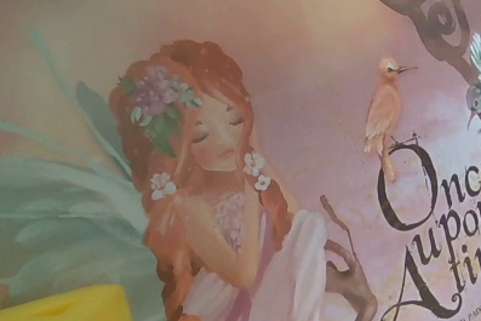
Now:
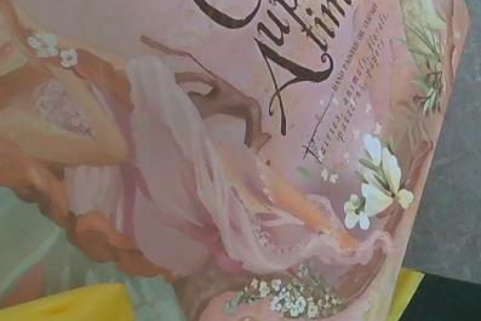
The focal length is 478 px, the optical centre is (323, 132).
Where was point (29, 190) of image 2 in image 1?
moved
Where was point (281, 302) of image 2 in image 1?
out of view
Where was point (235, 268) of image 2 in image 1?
out of view
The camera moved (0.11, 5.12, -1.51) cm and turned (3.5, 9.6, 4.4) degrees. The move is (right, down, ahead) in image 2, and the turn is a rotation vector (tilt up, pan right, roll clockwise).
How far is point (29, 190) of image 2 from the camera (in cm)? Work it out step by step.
In image 1: it moved, so can't triangulate
Depth by eye ≈ 9.5 cm
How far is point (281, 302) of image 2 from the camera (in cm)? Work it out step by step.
In image 1: out of view, so can't triangulate
Depth by eye ≈ 13.5 cm
